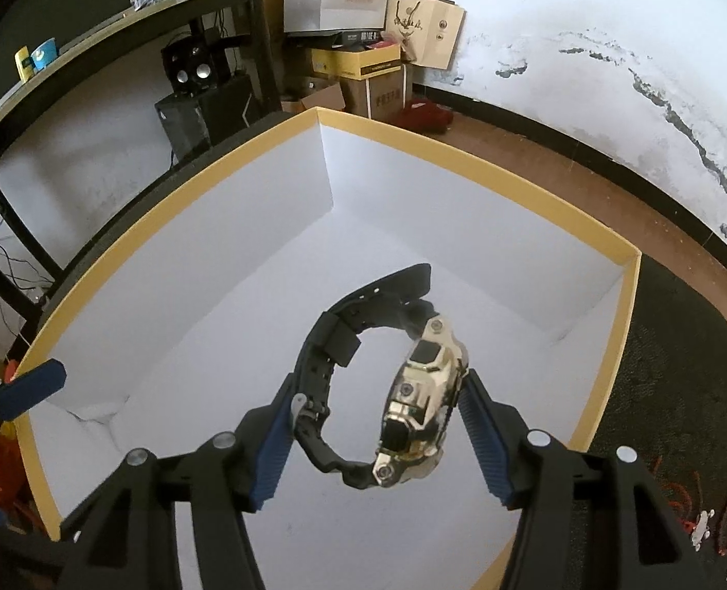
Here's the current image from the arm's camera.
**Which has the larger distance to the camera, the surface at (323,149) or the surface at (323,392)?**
Probably the surface at (323,149).

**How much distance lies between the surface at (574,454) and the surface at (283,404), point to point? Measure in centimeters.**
~8.8 cm

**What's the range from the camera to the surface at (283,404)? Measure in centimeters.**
Its depth is about 9.3 cm.

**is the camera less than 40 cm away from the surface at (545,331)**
yes

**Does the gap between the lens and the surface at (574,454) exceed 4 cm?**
yes

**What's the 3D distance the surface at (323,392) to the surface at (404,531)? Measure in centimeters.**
approx 11.7 cm

